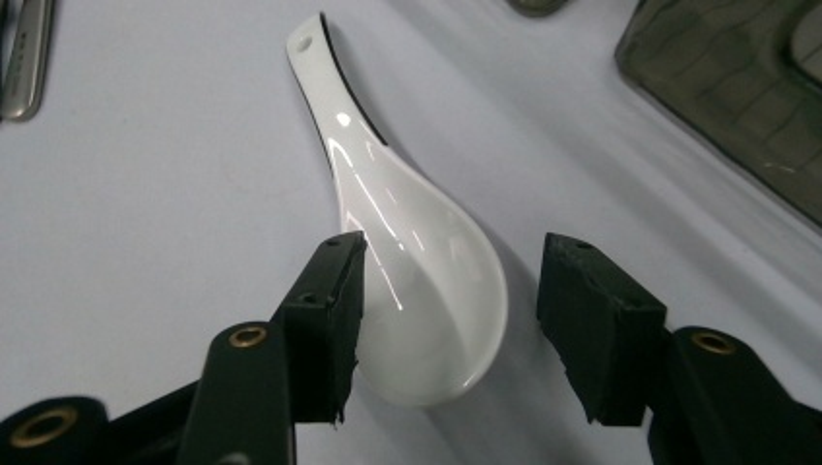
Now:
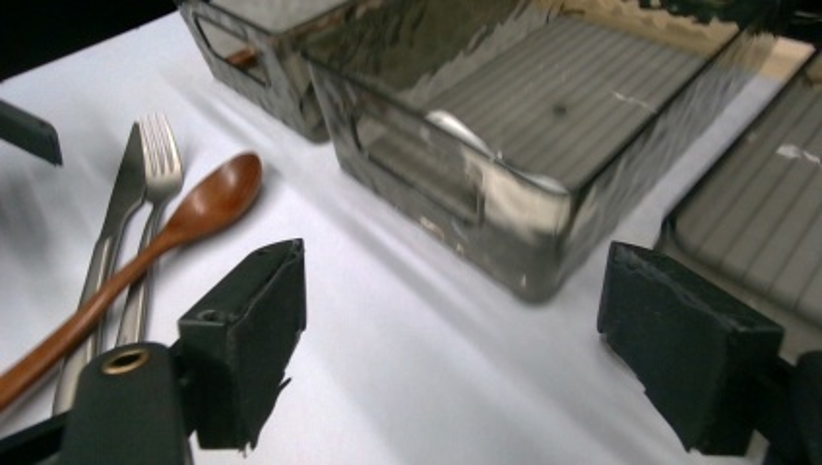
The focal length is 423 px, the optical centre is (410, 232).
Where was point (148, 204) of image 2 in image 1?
out of view
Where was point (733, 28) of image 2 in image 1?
out of view
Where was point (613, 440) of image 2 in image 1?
[605, 168]
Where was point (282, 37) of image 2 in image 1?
out of view
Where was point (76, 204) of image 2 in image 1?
out of view
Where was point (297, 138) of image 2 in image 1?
out of view
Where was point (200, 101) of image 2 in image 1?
out of view
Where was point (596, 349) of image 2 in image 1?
[607, 70]
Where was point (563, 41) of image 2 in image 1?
out of view
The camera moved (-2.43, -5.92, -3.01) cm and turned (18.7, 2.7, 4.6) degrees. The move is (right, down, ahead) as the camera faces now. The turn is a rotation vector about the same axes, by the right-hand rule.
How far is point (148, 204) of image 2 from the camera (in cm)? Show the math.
Match in image 1: out of view, so can't triangulate
Depth ≈ 26.3 cm
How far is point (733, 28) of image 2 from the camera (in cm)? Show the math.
Match in image 1: out of view, so can't triangulate
Depth ≈ 28.2 cm
